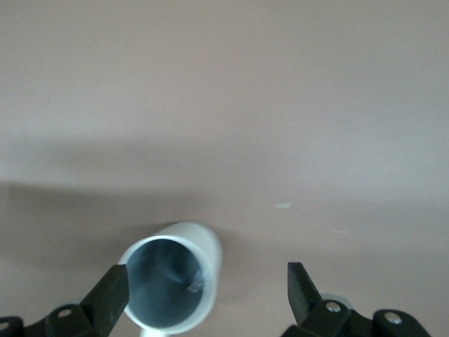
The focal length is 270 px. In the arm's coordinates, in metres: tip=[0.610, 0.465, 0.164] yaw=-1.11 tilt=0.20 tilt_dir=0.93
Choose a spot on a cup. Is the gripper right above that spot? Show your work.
Cup: pixel (173, 265)
Going straight down, the gripper lands at: (228, 228)
Error right in the image ≈ -0.064 m
Error up in the image ≈ -0.041 m
Image right, in the arm's axes = (cos(yaw), sin(yaw)) = (cos(-1.11), sin(-1.11)) = (0.445, -0.896)
Image up, in the arm's axes = (-sin(yaw), cos(yaw)) = (0.896, 0.445)
Move = error right * image right + error up * image up = -0.064 * (0.445, -0.896) + (-0.041) * (0.896, 0.445) = (-0.065, 0.039) m
Goal = tip + move = (0.610, 0.465) + (-0.065, 0.039) = (0.545, 0.504) m
Length of the move = sqrt((-0.065)^2 + 0.039^2) = 0.076 m
Lined up (within 0.02 m)? 0.076 >= 0.02, so no
